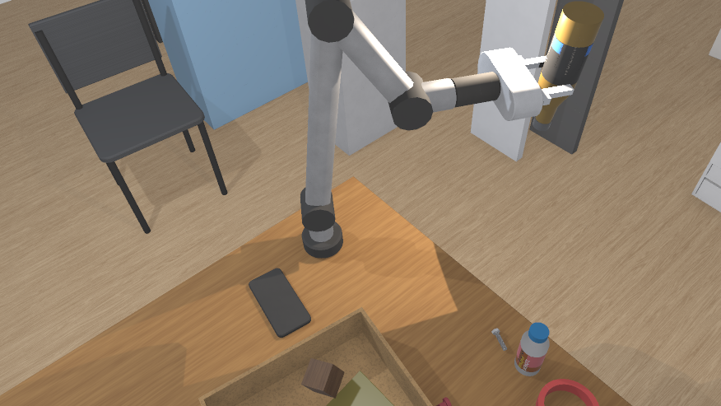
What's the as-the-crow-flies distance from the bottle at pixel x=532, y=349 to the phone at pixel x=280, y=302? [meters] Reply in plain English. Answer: The real-world distance between the bottle at pixel x=532, y=349 and the phone at pixel x=280, y=302 is approximately 0.463 meters.
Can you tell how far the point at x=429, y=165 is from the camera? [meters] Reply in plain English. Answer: In camera coordinates, the point at x=429, y=165 has a depth of 2.639 meters.
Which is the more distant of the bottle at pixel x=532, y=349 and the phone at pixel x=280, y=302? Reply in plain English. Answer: Of the bottle at pixel x=532, y=349 and the phone at pixel x=280, y=302, the more distant from the viewpoint is the phone.
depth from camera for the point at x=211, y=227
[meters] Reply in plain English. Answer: In this image, the depth of the point at x=211, y=227 is roughly 2.449 meters.
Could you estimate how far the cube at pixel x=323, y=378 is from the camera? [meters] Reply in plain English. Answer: The cube at pixel x=323, y=378 has a depth from the camera of 0.839 meters.
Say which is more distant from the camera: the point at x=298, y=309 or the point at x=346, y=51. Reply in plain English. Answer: Of the pair the point at x=298, y=309 and the point at x=346, y=51, the one farther out is the point at x=298, y=309.
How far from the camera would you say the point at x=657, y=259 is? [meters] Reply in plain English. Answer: Seen from the camera, the point at x=657, y=259 lies at a depth of 2.200 meters.
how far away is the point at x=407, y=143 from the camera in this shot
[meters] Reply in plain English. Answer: The point at x=407, y=143 sits 2.752 meters from the camera.
